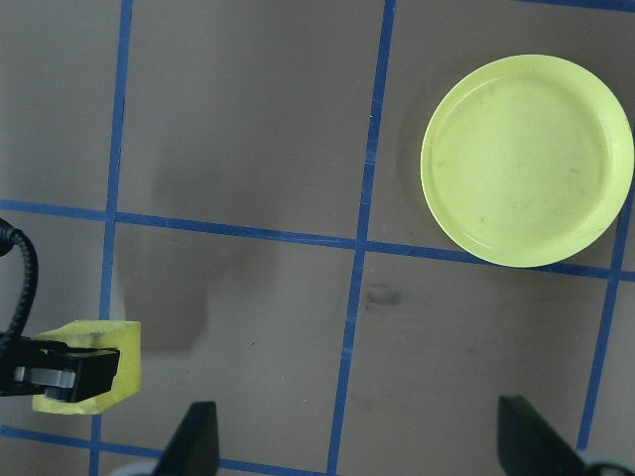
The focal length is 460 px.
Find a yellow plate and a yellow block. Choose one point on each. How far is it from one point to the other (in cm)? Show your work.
Yellow plate: pixel (528, 149), depth ≈ 41.5 cm
Yellow block: pixel (97, 334), depth ≈ 34.3 cm
Gap in the image plane ≈ 38.6 cm
Depth gap = 41.5 − 34.3 = 7.2 cm
Total distance = √(gap in the image plane² + depth gap²) = √(38.6² + 7.2²) = 39.3 cm
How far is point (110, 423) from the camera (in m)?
0.47
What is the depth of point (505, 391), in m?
0.44
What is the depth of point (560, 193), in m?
0.42
